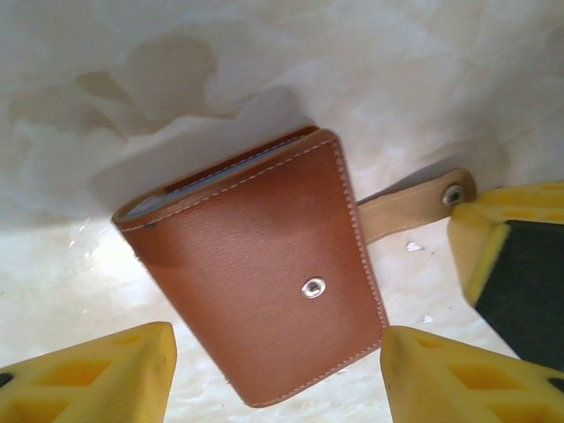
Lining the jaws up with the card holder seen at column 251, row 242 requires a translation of 0.9 cm to the left and 1.4 cm up.
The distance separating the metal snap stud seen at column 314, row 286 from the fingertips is 3.7 cm.
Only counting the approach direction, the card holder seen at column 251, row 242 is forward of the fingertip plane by 2.8 cm.
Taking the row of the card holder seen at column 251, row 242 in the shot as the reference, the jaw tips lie below it.
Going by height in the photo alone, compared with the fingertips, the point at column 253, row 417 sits lower.
